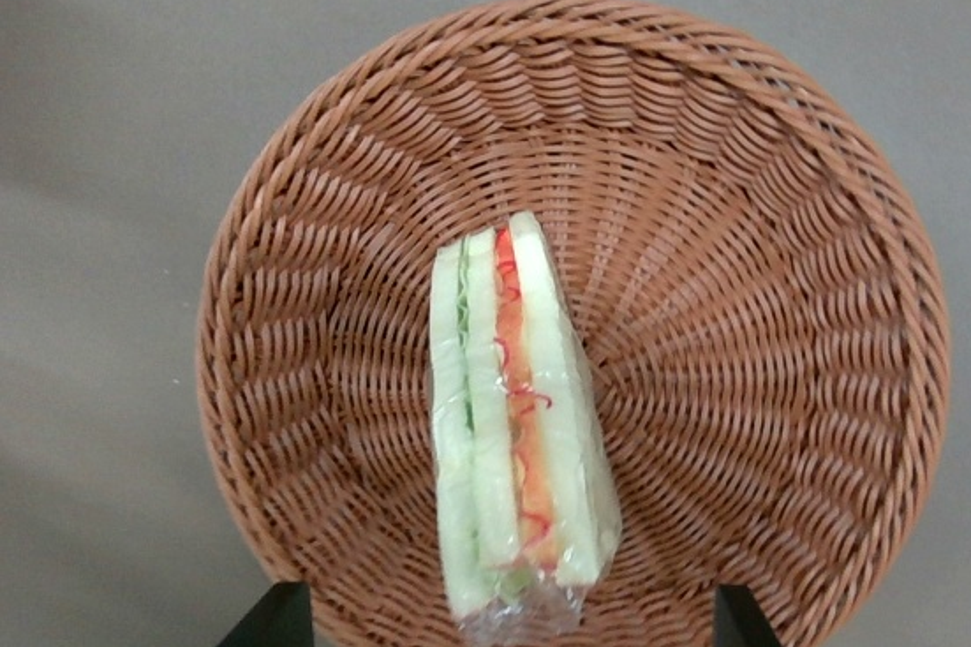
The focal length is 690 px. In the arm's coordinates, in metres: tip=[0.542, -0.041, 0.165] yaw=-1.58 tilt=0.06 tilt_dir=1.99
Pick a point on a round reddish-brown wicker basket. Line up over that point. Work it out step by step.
Round reddish-brown wicker basket: pixel (776, 297)
Where the gripper would land: (535, 521)
Error right in the image ≈ 0.094 m
Error up in the image ≈ 0.059 m
Image right, in the arm's axes = (cos(yaw), sin(yaw)) = (cos(-1.58), sin(-1.58)) = (-0.009, -1.000)
Image up, in the arm's axes = (-sin(yaw), cos(yaw)) = (1.000, -0.009)
Move = error right × image right + error up × image up = 0.094 × (-0.009, -1.000) + 0.059 × (1.000, -0.009) = (0.058, -0.095) m
Target = tip + move = (0.542, -0.041) + (0.058, -0.095) = (0.600, -0.136) m
Length of the move = √(0.058² + (-0.095)²) = 0.111 m
Already lined up (within 0.02 m)? 0.111 ≥ 0.02, so no
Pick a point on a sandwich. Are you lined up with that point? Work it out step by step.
Sandwich: pixel (511, 455)
Where the gripper would land: (535, 521)
Error right in the image ≈ -0.009 m
Error up in the image ≈ 0.016 m
Image right, in the arm's axes = (cos(yaw), sin(yaw)) = (cos(-1.58), sin(-1.58)) = (-0.009, -1.000)
Image up, in the arm's axes = (-sin(yaw), cos(yaw)) = (1.000, -0.009)
Move = error right × image right + error up × image up = -0.009 × (-0.009, -1.000) + 0.016 × (1.000, -0.009) = (0.016, 0.009) m
Target = tip + move = (0.542, -0.041) + (0.016, 0.009) = (0.558, -0.032) m
Length of the move = √(0.016² + 0.009²) = 0.018 m
Lined up (within 0.02 m)? 0.018 < 0.02, so yes
